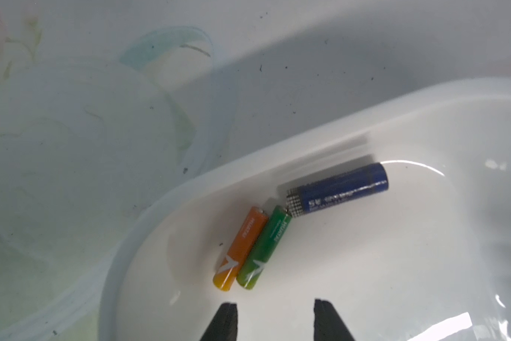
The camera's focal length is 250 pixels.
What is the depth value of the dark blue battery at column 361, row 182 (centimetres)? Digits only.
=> 11.5
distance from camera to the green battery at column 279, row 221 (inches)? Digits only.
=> 4.9
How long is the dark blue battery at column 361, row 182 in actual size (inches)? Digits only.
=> 1.9
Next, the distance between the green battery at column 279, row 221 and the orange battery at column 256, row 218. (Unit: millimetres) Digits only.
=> 11
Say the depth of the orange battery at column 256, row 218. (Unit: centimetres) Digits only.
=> 12.6
